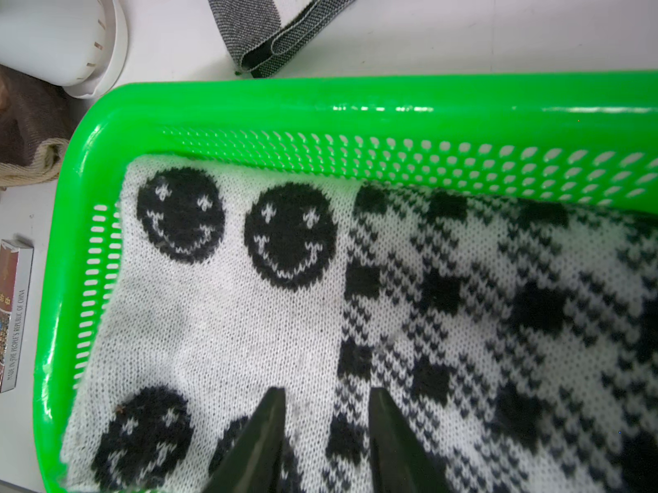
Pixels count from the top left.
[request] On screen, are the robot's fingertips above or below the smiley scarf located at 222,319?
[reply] below
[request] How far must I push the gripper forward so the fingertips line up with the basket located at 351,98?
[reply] around 68 mm
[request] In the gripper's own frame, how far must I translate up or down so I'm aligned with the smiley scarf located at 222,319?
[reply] down by 31 mm
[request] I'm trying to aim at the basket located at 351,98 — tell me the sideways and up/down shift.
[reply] right by 13 mm and up by 87 mm
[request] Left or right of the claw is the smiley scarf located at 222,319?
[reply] left
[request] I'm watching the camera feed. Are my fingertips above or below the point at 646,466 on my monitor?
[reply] above
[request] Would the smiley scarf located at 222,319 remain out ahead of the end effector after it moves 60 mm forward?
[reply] yes
